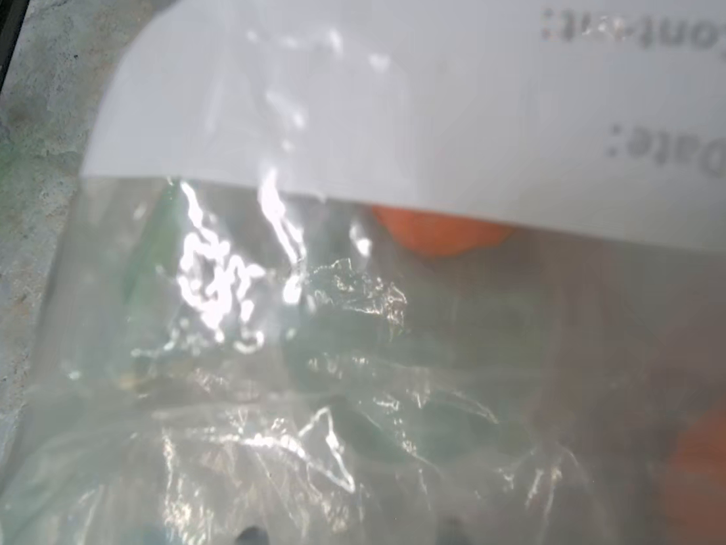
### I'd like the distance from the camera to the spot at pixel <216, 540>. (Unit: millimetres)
approximately 124 mm

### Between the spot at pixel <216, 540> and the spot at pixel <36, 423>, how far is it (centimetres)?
approximately 8.0 cm

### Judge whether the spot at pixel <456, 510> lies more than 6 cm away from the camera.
yes

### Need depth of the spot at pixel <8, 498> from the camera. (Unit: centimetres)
approximately 13.7 cm

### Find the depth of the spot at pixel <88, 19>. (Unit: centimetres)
approximately 27.4 cm

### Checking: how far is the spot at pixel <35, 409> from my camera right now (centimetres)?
approximately 15.1 cm

